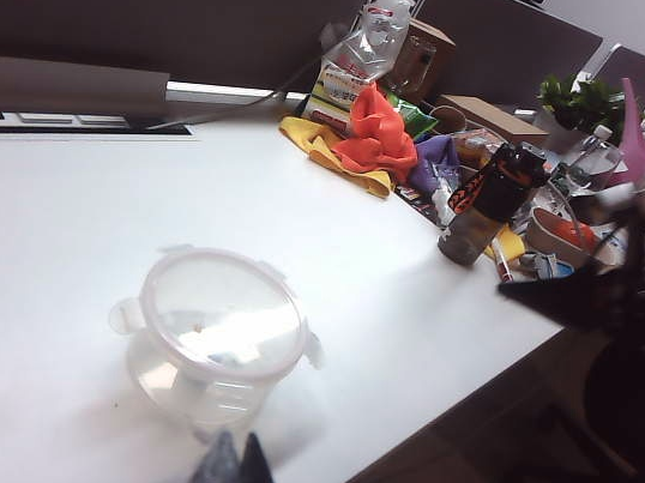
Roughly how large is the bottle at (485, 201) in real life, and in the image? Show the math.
Real size ≈ 21.8 cm
Edge pixels: (442, 250), (535, 147)
Size in pixels = √((535 - 442)² + (250 - 147)²) = 139 px
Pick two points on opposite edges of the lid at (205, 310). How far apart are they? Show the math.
Real size ≈ 15.2 cm
Edge pixels: (143, 287), (303, 346)
Size in pixels = √((303 - 143)² + (346 - 287)²) = 171 px
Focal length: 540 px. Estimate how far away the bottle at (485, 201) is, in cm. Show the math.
Distance = focal length · real size / size in pixels = 540 · 21.8 / 139 = 84.7 cm
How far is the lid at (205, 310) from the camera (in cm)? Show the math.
Distance = focal length · real size / size in pixels = 540 · 15.2 / 171 = 48.0 cm
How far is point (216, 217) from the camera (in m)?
0.736
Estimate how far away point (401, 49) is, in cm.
111.4
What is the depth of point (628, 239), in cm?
48.0
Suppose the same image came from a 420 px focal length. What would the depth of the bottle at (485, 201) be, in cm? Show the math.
Distance = focal length · real size / size in pixels = 420 · 21.8 / 139 = 65.9 cm
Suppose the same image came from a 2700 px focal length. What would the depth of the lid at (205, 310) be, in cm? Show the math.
Distance = focal length · real size / size in pixels = 2700 · 15.2 / 171 = 240.0 cm
